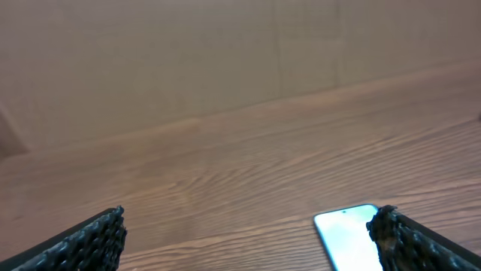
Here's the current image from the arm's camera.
With 0.08 m more along my pointing direction, would I still be short of the phone?
A. Yes
B. No
A.
Give me the in-plane correction for aiming the gripper at the phone.
A. 0.114 m to the left and 0.142 m up
B. 0.114 m to the left and 0.142 m down
C. 0.114 m to the right and 0.142 m down
D. 0.114 m to the right and 0.142 m up
C.
